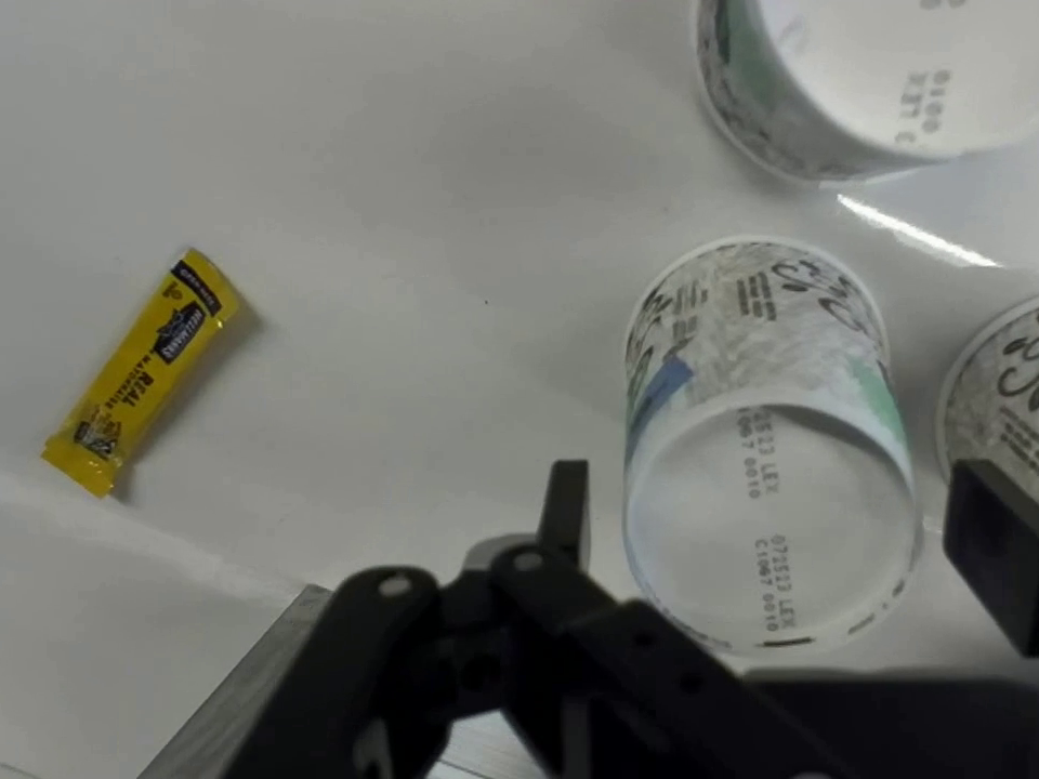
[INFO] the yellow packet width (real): 2.5 cm
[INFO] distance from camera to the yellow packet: 27.4 cm
